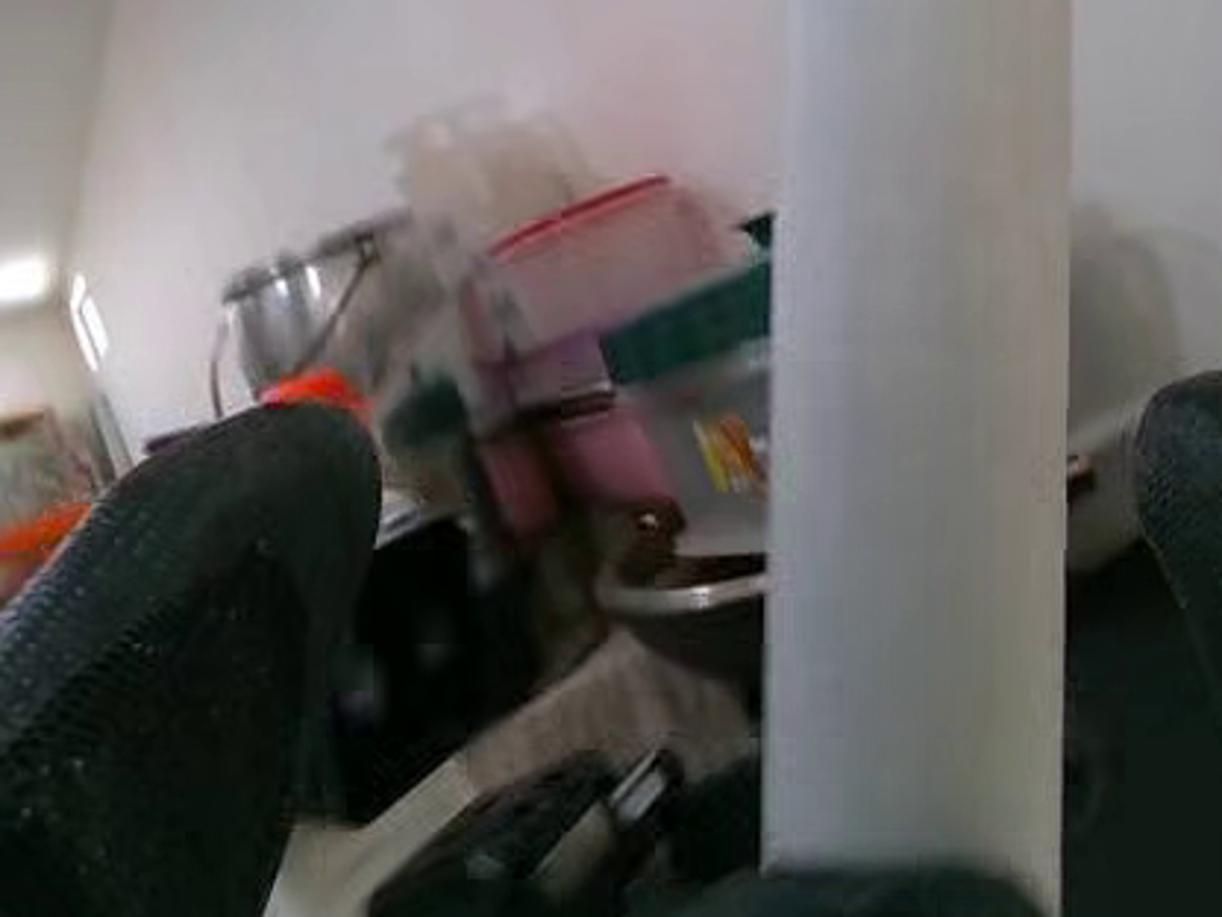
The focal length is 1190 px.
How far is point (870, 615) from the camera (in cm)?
8.3
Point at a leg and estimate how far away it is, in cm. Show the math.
Pixel: (920, 254)
Endpoints: (773, 267), (1067, 271)
Size in the image = √((1067 − 773)² + (271 − 267)²) = 294 px
Real size ≈ 2.2 cm
Depth = focal length × real size ÷ size in the image = 1190 × 2.2 ÷ 294 = 8.9 cm
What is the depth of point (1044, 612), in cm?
8.2
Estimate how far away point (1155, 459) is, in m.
0.095
